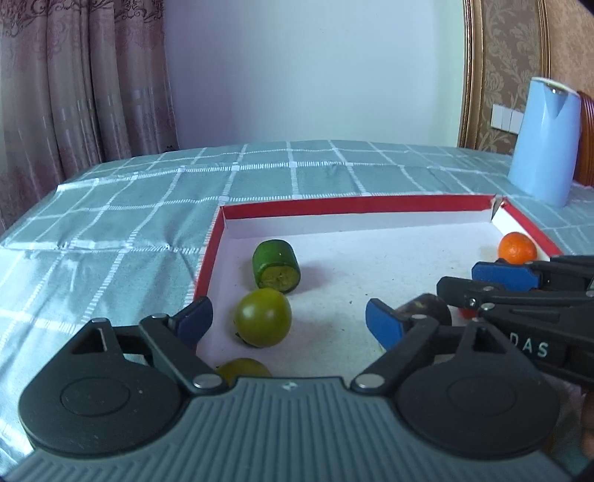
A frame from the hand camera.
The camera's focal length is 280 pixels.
Q1. Is the camera closer to the round green fruit located at (264, 317) than to the red-rimmed white tray located at (212, 245)?
[1] No
[2] Yes
A1. 2

Q2. Between the cut green fruit located at (277, 267) and the round green fruit located at (264, 317), how far is it?
[1] 0.08 meters
[2] 0.04 meters
[3] 0.02 meters
[4] 0.01 meters
A2. 2

Q3. Looking at this photo, is the orange located at (517, 247) farther from the camera than the dark fruit located at (427, 306)?
[1] No
[2] Yes
A3. 2

Q4. camera to the green checked tablecloth located at (111, 223) distance pls
[1] 0.63 meters
[2] 0.14 meters
[3] 0.29 meters
[4] 1.35 meters
A4. 3

Q5. Give the depth of the cut green fruit located at (277, 267) relative to the camera.
[1] 0.65 meters
[2] 0.10 meters
[3] 0.35 meters
[4] 0.18 meters
A5. 4

Q6. Depth of pixel (140, 169) from the viewer?
[1] 0.46 meters
[2] 1.52 meters
[3] 0.84 meters
[4] 2.74 meters
A6. 1

Q7. Compared with pixel (124, 406), is pixel (231, 35) closer to the camera?
[1] No
[2] Yes
A7. 1

